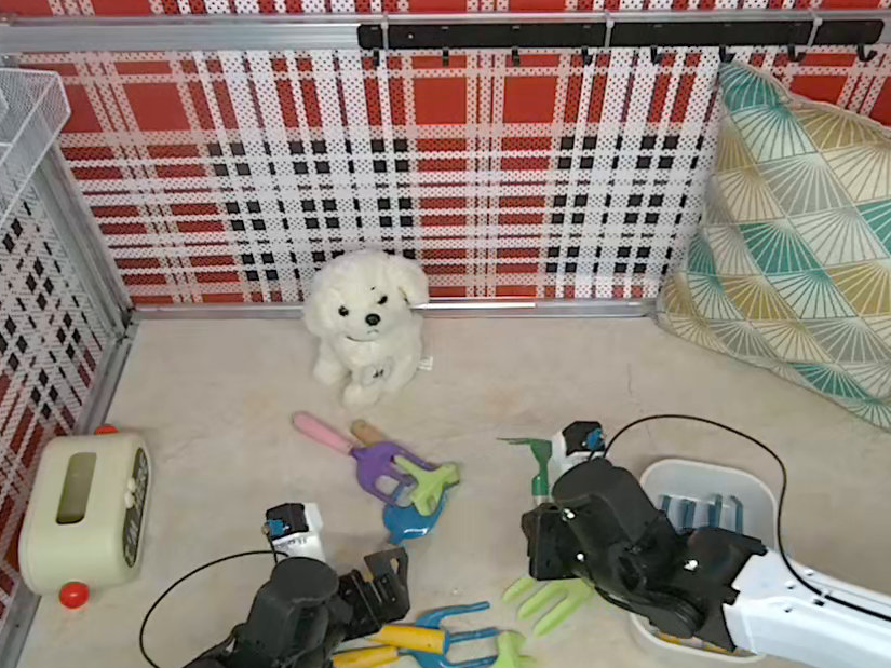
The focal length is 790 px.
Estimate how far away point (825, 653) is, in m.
0.523
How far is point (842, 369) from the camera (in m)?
1.017
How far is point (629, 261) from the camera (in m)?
1.251
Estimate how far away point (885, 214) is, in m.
0.894
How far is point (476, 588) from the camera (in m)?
0.941
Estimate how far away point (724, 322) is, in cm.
109.4
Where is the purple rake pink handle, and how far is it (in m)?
(380, 473), 1.038 m
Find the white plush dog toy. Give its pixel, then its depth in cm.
(362, 309), 98.8 cm
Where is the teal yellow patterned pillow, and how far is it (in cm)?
(841, 261), 93.7 cm
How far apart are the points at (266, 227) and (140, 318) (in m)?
0.262
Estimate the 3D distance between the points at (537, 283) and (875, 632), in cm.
86.3
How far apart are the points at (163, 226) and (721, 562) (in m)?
0.941
